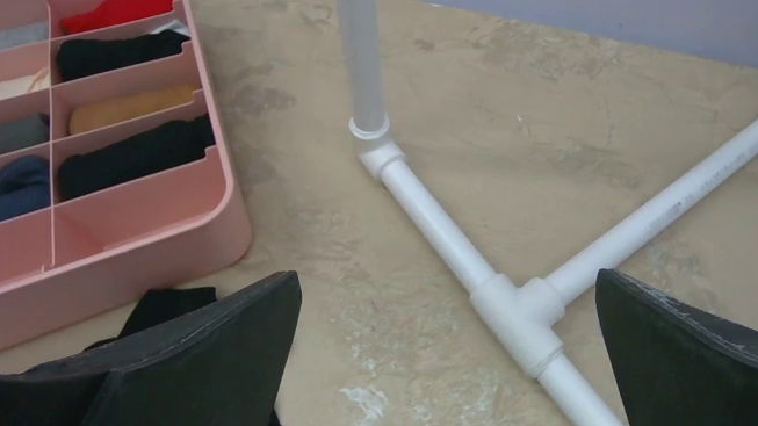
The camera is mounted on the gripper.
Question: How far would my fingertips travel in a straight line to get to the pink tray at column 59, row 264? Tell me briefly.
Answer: Around 31 cm to the pink tray.

